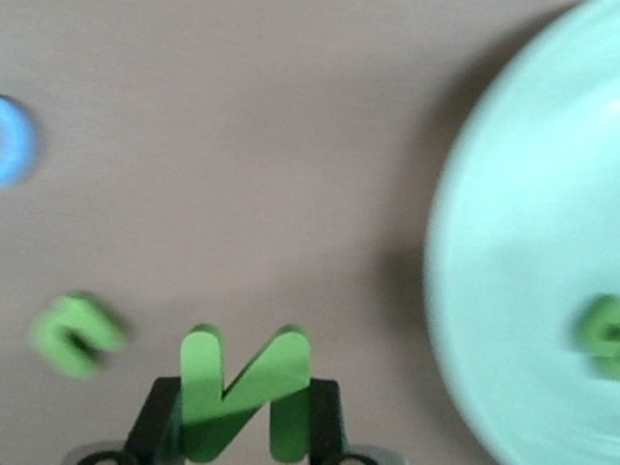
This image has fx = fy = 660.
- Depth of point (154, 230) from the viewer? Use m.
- 0.23 metres.
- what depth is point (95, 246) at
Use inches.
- 9 inches.
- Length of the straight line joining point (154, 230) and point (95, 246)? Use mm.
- 21 millimetres.
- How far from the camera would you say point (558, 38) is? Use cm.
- 21 centimetres.
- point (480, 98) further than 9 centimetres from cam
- Yes.
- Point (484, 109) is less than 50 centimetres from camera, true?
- Yes.
